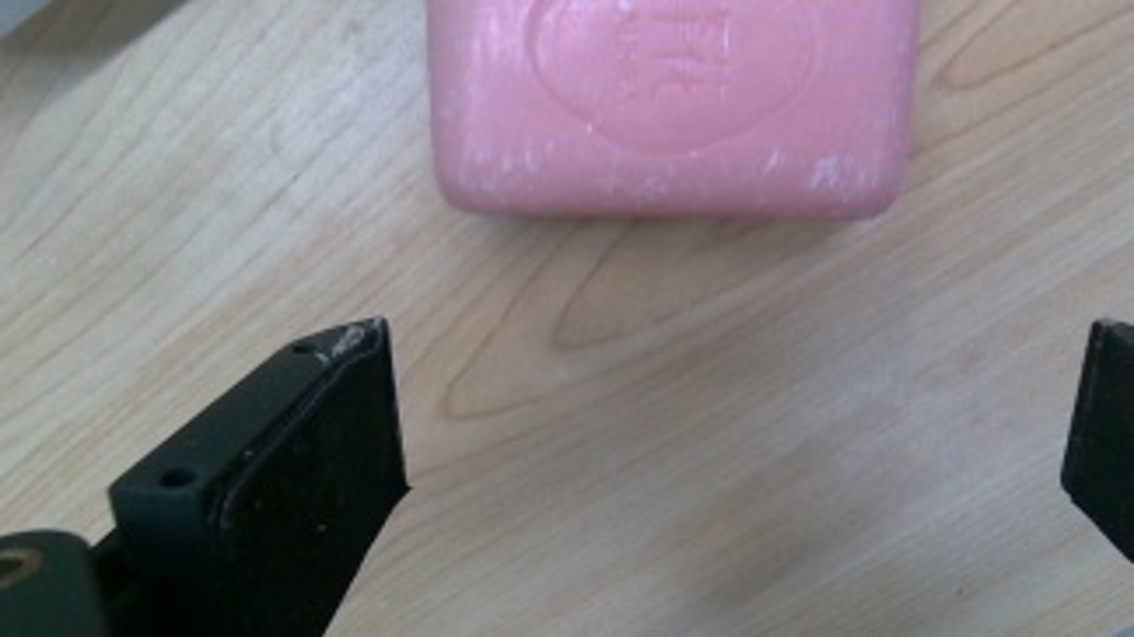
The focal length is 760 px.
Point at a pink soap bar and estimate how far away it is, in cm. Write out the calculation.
Position in the image: (677, 64)
Endpoints: (428, 69), (915, 69)
Span in pixels = 915 − 428 = 487 px
True span ≈ 7.5 cm
Distance = focal length × true span / span in pixels = 760 × 7.5 / 487 = 11.7 cm
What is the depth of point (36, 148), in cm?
14.8
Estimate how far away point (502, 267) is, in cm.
15.2
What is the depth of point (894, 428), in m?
0.160
